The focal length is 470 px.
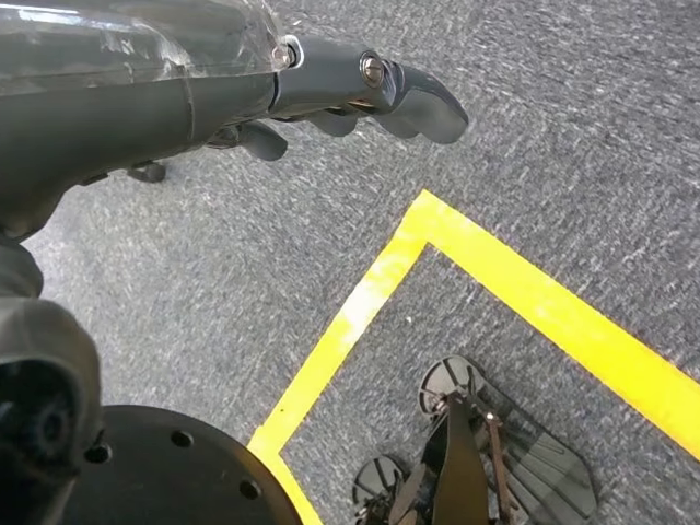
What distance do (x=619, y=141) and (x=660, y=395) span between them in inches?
10.74

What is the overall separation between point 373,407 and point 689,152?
1.616 feet

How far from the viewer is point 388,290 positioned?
27.55 inches

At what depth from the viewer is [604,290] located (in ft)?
1.703

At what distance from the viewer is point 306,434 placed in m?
0.762

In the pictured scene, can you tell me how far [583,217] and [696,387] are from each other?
0.665 feet

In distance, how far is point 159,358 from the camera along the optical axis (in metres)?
1.081

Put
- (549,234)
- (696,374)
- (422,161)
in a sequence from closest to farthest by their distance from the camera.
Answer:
(696,374), (549,234), (422,161)

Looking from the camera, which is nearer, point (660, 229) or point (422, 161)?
point (660, 229)

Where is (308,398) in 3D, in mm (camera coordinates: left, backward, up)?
(68, -772, -223)

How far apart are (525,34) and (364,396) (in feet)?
1.786

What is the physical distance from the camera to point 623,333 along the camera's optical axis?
0.501 m

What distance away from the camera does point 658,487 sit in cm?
46.3

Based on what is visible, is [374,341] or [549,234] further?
[374,341]

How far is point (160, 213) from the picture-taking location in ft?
3.820

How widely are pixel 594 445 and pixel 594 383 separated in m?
0.064

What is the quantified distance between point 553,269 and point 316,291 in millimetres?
380

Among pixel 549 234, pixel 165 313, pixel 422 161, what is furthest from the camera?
pixel 165 313

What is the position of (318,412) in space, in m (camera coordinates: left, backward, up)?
(0.050, -0.753, -0.240)

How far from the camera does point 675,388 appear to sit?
0.466m

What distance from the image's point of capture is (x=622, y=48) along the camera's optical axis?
1.774 feet

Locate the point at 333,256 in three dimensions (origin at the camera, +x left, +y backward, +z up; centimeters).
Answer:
(2.8, -77.9, 1.0)

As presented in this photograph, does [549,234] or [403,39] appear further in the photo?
[403,39]
